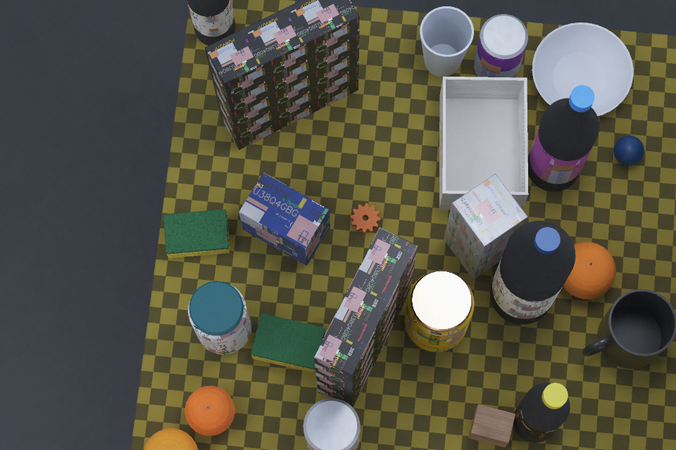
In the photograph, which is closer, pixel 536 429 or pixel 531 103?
pixel 536 429

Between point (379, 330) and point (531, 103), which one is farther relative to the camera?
point (531, 103)

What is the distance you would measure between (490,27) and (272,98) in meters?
0.32

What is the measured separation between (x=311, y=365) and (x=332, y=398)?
95 millimetres

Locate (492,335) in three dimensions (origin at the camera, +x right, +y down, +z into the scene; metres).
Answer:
(0.214, 0.153, 2.257)

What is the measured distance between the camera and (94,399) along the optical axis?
2.84 m

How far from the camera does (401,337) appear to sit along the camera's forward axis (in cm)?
225.7

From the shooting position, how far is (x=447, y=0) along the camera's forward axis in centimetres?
302.8

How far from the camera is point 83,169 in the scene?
2949 millimetres

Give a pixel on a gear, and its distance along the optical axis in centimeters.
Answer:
[367, 214], 229.0 centimeters

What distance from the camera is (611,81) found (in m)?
2.34

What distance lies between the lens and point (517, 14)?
3020 mm

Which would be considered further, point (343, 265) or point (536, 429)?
point (343, 265)

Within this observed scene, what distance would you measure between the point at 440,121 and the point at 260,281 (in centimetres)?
34.2

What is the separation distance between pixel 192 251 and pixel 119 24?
0.89 meters

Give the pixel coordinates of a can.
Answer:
[501, 47]

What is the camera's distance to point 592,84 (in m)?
2.34

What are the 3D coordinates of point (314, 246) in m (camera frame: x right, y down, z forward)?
(-0.033, 0.030, 2.253)

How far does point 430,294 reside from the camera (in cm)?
212.5
